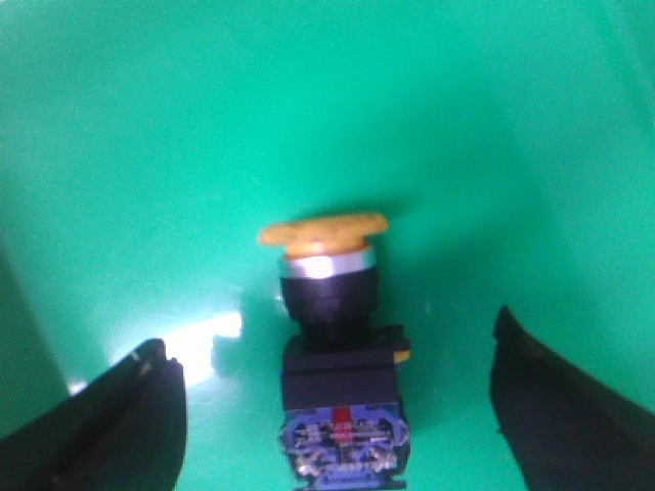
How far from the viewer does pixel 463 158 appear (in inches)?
5.76

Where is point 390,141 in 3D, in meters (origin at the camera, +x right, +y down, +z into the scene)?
(0.019, -0.027, 0.147)

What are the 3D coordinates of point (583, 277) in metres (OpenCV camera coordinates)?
(0.075, 0.013, 0.146)

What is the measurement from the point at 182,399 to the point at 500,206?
100mm

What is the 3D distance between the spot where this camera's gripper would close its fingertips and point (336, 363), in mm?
3

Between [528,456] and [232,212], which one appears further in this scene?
[232,212]

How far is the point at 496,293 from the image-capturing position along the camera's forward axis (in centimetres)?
14.6

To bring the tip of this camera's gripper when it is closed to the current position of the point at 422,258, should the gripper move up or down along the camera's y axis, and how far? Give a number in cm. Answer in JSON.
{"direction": "up", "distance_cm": 2.5}

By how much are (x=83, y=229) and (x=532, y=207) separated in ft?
0.443

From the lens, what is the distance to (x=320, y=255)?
0.401ft

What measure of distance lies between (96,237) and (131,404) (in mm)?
80

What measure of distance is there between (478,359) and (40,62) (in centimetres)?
15.7

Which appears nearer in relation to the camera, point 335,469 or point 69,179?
point 335,469

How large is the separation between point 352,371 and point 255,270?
0.048 m

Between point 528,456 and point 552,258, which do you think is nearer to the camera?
point 528,456

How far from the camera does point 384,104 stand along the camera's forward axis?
14.7cm

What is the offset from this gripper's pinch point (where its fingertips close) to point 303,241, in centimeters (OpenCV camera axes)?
(-0.8, -3.0, 0.8)

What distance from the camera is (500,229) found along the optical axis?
0.146 metres

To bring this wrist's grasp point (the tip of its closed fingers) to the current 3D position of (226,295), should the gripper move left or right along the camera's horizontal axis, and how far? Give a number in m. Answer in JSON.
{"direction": "left", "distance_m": 0.032}

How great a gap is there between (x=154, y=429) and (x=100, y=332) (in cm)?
6.6

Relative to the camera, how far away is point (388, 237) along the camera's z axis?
0.146 metres

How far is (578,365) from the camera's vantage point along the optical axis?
144 millimetres

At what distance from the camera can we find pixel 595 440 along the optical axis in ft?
0.247

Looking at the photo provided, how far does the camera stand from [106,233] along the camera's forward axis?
0.514ft

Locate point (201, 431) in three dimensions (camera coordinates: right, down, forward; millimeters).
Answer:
(-37, 59, 152)
